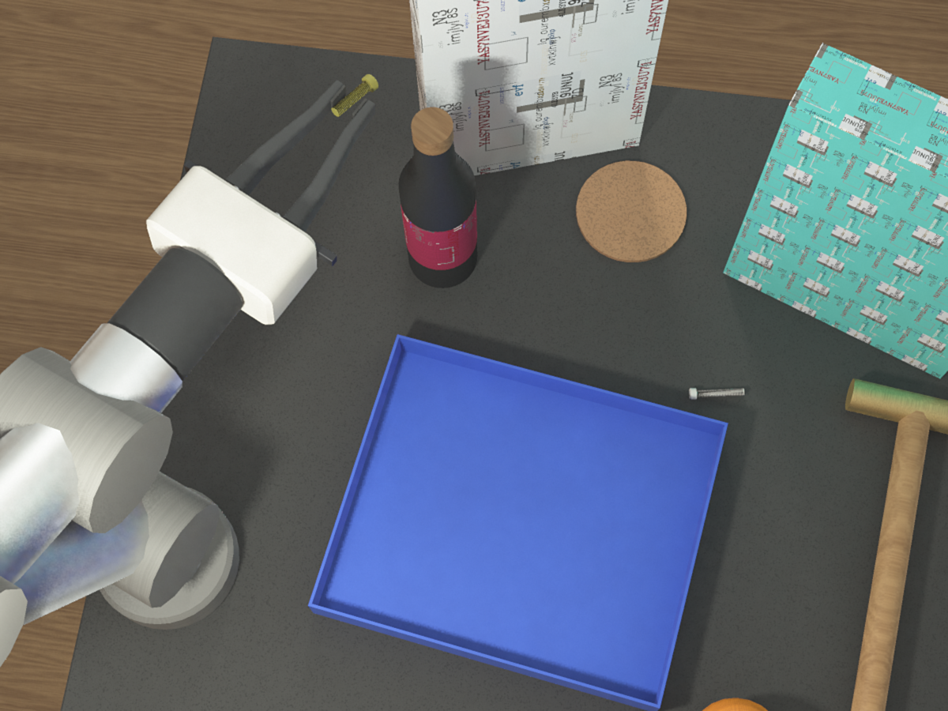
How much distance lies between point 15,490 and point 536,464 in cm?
46.8

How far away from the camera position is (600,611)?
111.5cm

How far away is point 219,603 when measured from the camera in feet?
3.661

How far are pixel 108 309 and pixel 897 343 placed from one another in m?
1.145

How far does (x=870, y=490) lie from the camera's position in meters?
1.148

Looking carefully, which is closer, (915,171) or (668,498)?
(915,171)

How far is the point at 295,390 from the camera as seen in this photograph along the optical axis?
1.183 m

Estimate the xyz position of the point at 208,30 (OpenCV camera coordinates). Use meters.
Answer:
(-0.392, -0.479, 2.076)

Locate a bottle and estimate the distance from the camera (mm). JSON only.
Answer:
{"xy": [438, 204], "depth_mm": 1071}

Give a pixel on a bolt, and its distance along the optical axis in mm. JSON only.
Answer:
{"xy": [714, 393], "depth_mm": 1171}

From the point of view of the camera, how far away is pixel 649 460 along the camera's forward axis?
115.6 cm

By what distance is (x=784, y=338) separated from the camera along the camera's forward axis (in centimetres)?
119.4

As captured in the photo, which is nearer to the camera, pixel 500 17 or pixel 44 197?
pixel 500 17

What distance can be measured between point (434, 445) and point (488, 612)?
144mm

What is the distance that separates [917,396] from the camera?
3.770 feet

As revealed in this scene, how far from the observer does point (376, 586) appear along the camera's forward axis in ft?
3.687

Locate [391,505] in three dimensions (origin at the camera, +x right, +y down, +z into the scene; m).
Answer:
(-0.067, 0.122, 1.146)

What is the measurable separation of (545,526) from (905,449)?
0.297 m

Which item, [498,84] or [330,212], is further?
[330,212]
